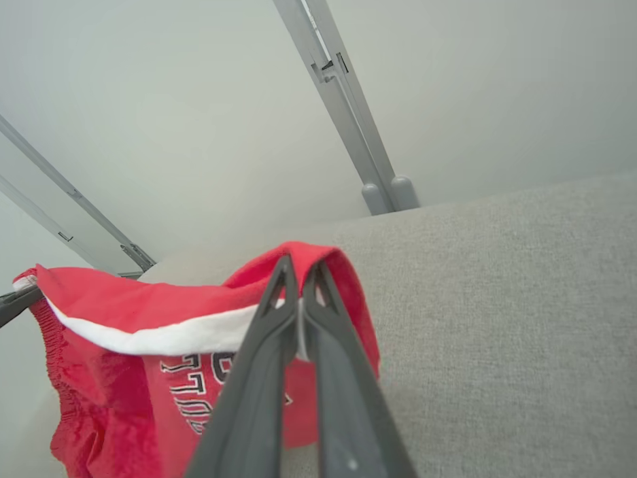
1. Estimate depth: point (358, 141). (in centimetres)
66.7cm
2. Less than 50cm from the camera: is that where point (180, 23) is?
no
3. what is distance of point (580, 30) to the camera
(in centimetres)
44.6cm
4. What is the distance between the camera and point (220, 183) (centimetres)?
87.4cm
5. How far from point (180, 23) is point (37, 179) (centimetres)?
84.3cm
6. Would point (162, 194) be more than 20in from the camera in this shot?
yes
